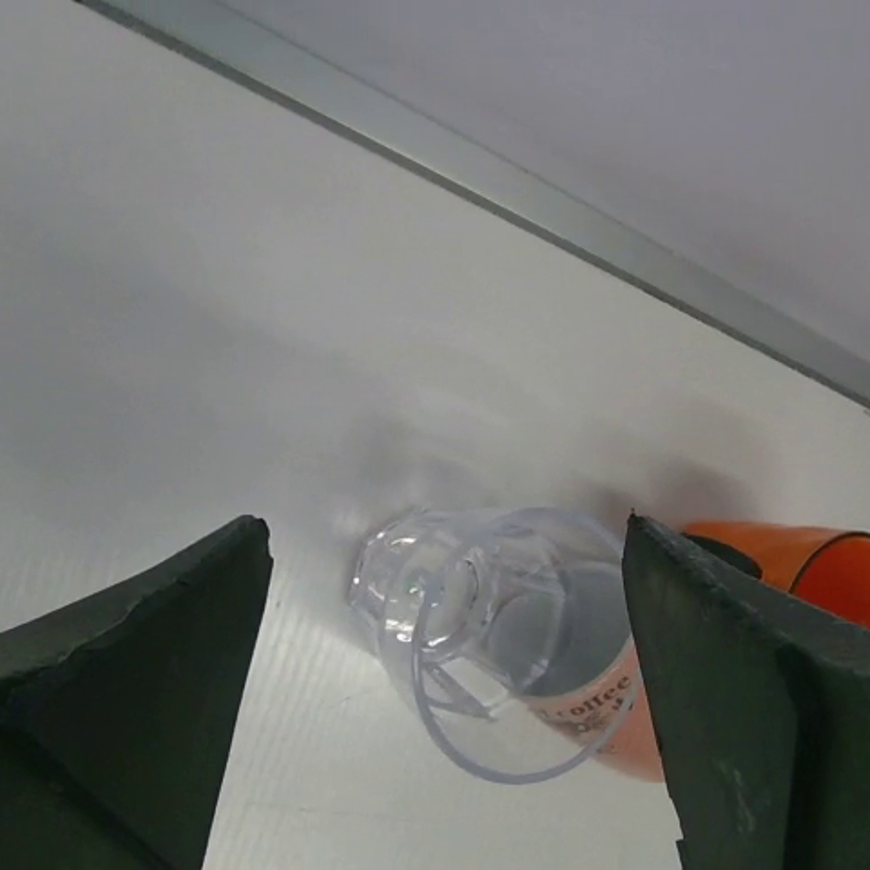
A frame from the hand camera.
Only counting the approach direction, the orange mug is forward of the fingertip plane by 2.9 inches.
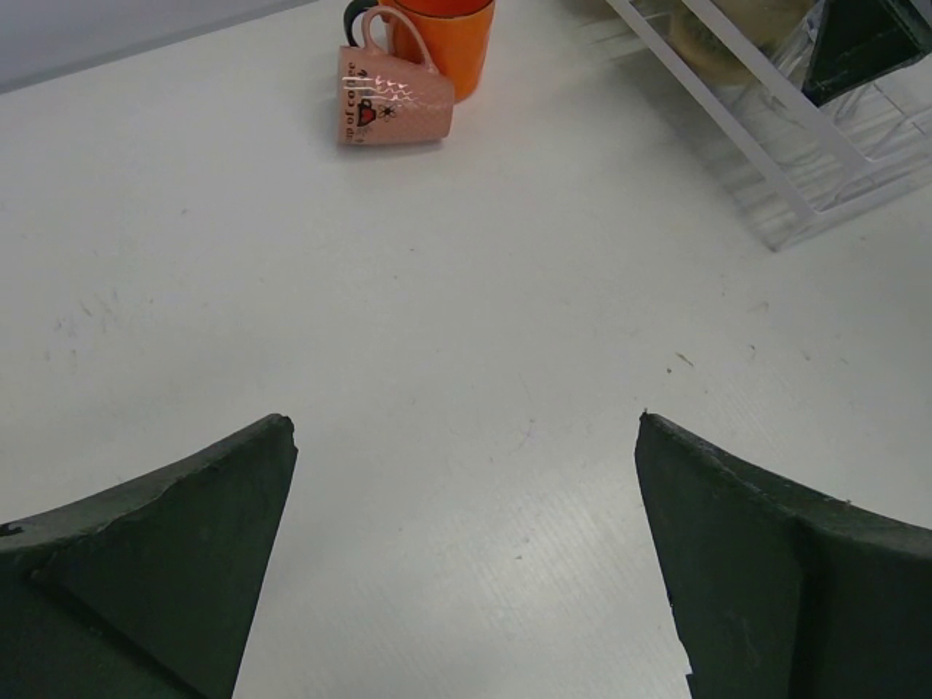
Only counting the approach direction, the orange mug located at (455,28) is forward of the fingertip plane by 15.0 inches.
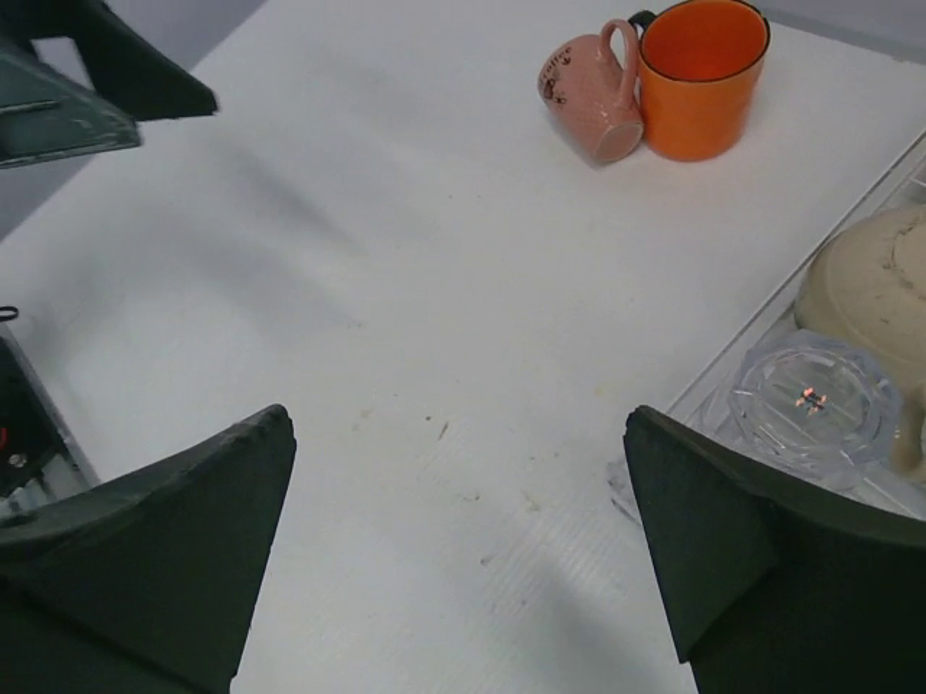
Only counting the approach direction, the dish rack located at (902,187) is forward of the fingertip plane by 10.6 inches.
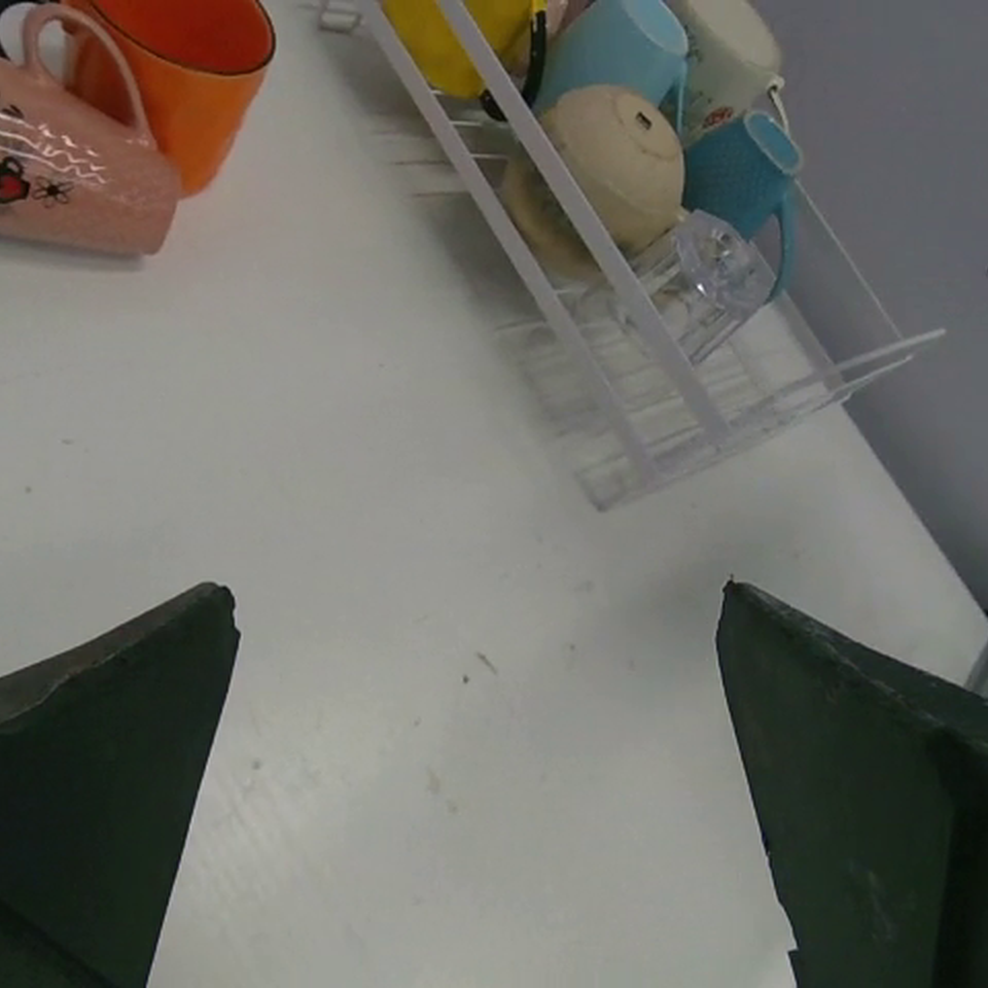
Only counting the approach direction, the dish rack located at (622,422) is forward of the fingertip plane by 9.8 inches.
